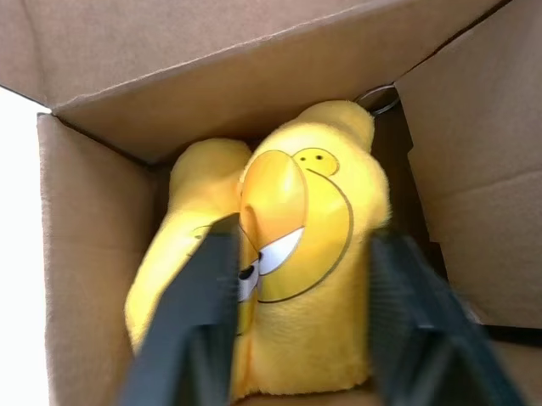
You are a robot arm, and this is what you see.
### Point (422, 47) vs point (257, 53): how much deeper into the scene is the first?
~2.1 centimetres

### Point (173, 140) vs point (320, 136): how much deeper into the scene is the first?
~2.4 centimetres

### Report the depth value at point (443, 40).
~10.4 centimetres

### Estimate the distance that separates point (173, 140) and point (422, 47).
~9.0 centimetres

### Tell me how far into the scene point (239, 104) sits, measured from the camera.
~10.8 centimetres

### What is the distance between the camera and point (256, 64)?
~8.9 centimetres

